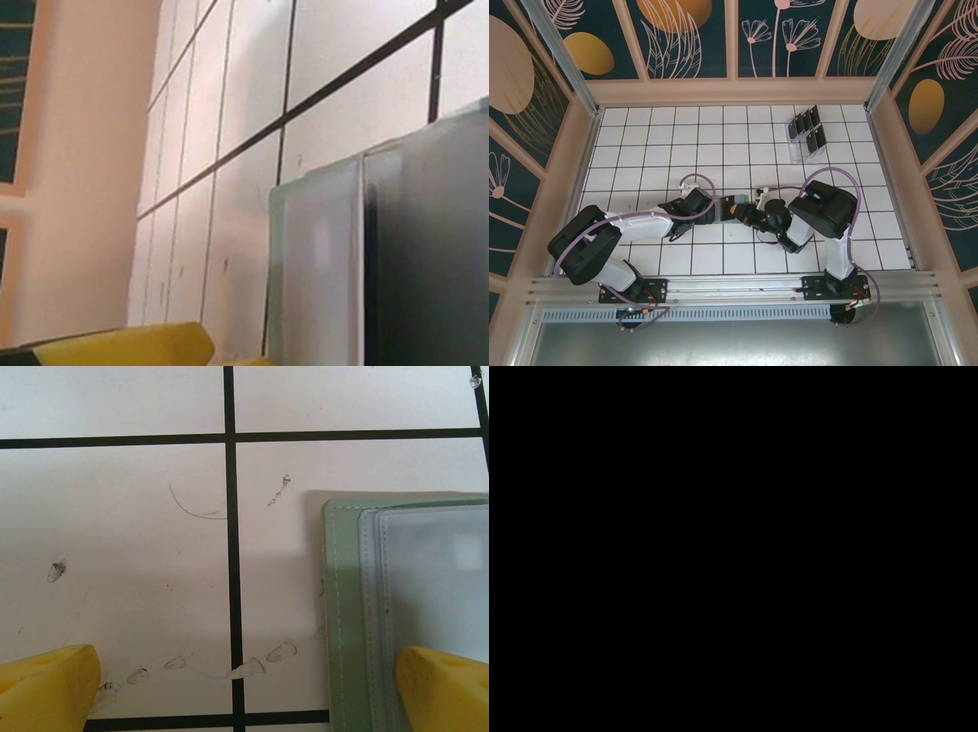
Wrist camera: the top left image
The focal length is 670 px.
[request] How far does the dark credit card at (483, 321) lie from the point of view of this shot?
[reply] 9.7 cm
[request] Find the distance between point (86, 142) and the dark credit card at (483, 321).
[reply] 61.7 cm
[request] Tell me the distance from the camera to point (344, 189).
[reply] 14.0 cm
[request] Let me check the distance from point (402, 96) to point (145, 65).
[reply] 57.4 cm
[request] How far does the camera sit from point (402, 96)?
[reply] 14.9 cm
[request] Let me know the depth of point (84, 250).
[reply] 66.6 cm
[request] how far is it point (63, 248) to point (84, 250)
[reply] 2.0 cm
[request] Can you tell how far point (86, 142) is from the camera?
[reply] 68.2 cm
